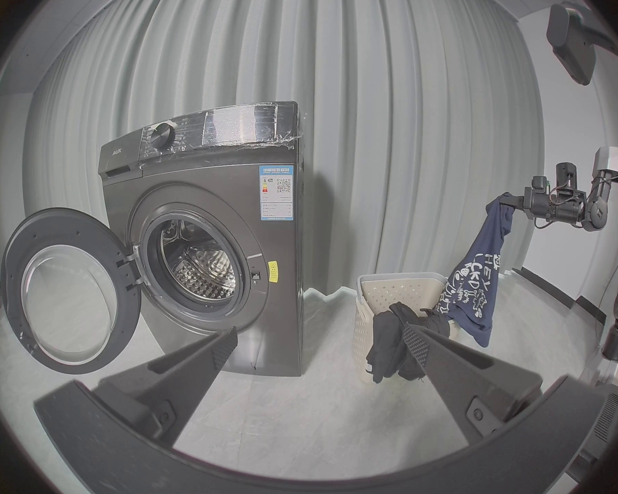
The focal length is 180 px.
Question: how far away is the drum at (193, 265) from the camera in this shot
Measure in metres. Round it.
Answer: 0.71 m

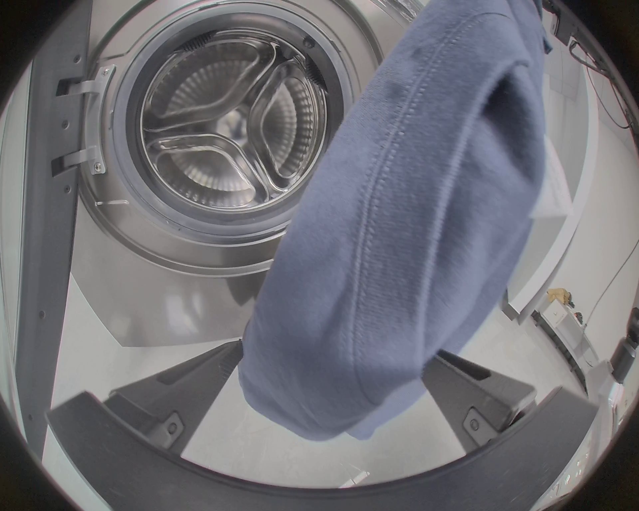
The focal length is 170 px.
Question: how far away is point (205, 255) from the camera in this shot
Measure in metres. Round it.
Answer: 0.24 m

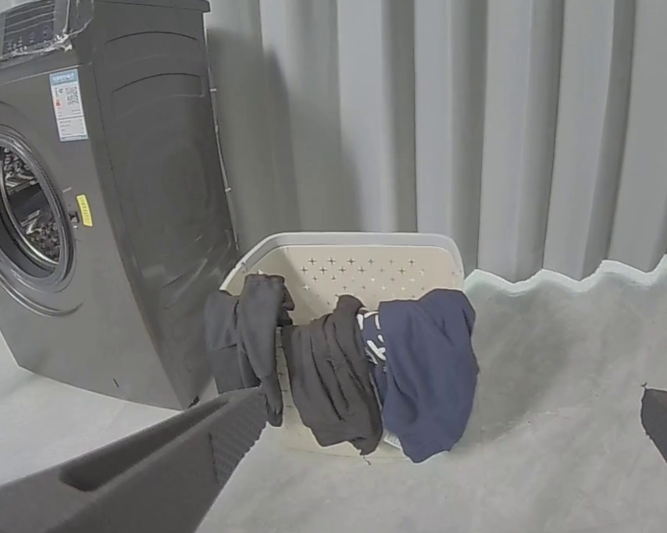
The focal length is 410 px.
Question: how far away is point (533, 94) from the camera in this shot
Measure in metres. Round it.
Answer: 0.87 m

